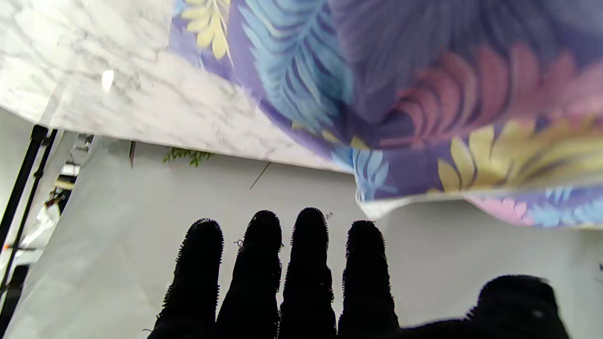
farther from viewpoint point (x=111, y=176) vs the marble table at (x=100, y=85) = point (x=111, y=176)
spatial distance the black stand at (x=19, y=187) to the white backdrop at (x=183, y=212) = 38.3 centimeters
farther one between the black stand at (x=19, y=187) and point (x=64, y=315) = the black stand at (x=19, y=187)
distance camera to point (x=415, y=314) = 50.1 centimeters
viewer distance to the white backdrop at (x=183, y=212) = 54.7 centimeters
